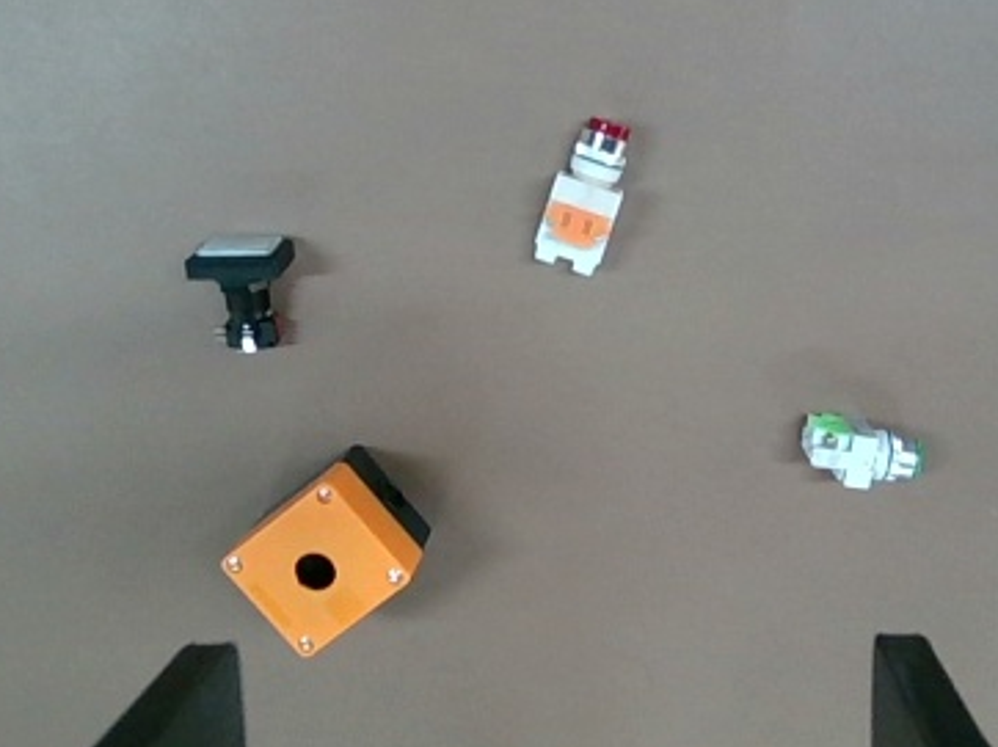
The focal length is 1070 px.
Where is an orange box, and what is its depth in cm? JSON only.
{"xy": [337, 549], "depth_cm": 56.5}
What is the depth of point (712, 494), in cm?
62.4
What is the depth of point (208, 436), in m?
0.620
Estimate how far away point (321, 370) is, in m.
0.614
